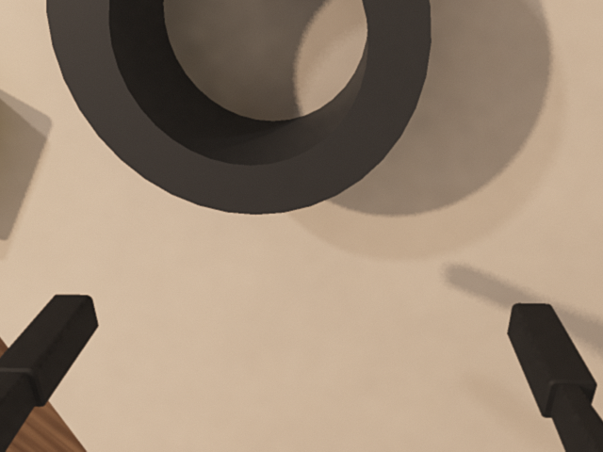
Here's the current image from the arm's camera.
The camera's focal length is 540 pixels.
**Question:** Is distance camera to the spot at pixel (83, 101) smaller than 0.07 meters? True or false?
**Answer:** False.

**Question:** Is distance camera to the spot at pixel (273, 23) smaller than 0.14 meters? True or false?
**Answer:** False.

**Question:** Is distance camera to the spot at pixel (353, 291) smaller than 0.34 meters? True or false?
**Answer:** True.

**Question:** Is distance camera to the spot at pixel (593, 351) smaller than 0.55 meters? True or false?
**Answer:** True.

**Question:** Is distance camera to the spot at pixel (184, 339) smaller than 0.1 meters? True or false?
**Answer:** False.

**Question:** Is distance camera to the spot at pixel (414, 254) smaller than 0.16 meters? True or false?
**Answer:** False.

